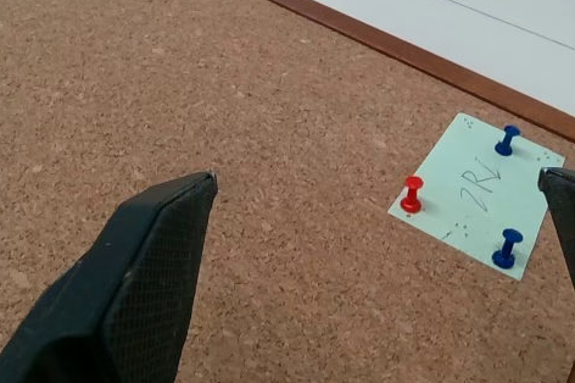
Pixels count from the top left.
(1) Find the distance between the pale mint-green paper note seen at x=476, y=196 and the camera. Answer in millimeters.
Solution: 185 millimeters
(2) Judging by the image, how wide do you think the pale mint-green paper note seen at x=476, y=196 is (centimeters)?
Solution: 5 centimeters
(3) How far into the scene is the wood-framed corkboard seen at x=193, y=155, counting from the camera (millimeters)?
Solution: 183 millimeters
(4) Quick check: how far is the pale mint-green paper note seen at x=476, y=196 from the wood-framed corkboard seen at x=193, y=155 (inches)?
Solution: 4 inches
